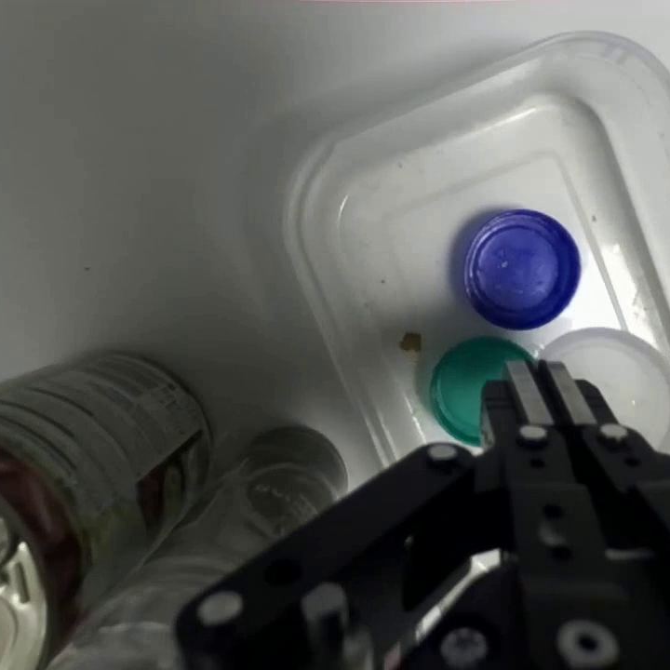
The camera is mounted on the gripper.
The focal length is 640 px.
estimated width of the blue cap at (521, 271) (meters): 0.040
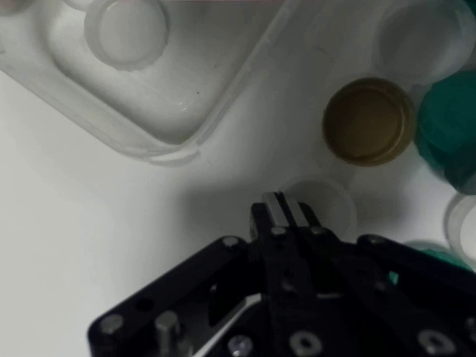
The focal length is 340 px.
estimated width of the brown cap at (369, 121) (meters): 0.041
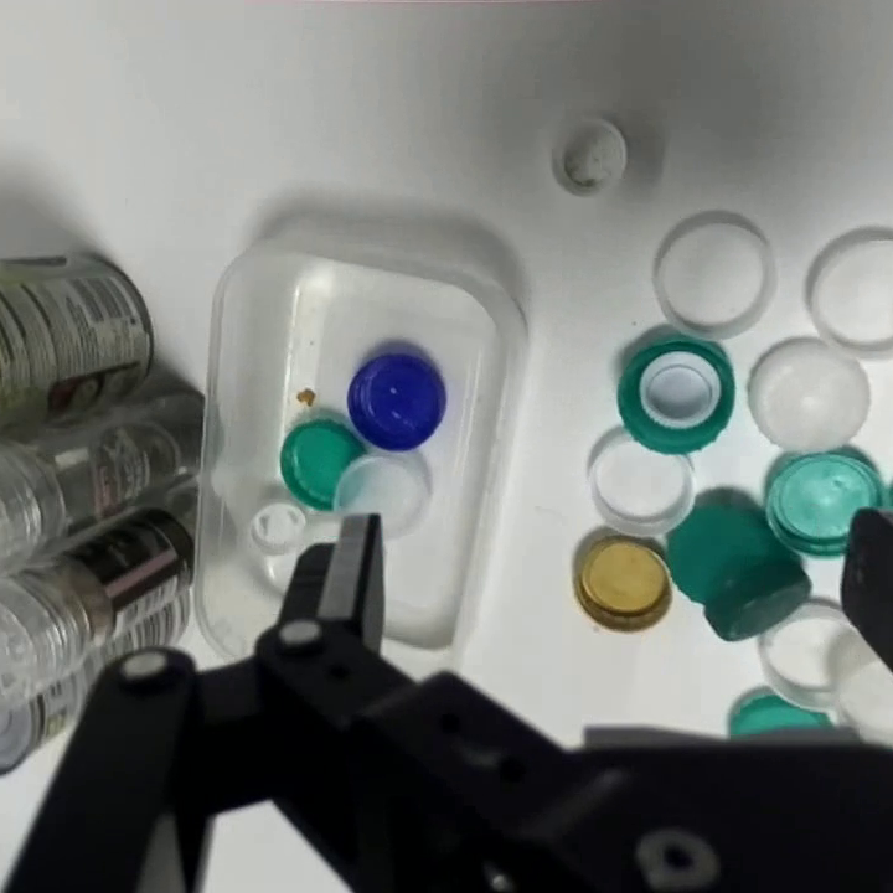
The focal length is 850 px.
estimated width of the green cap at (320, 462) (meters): 0.028
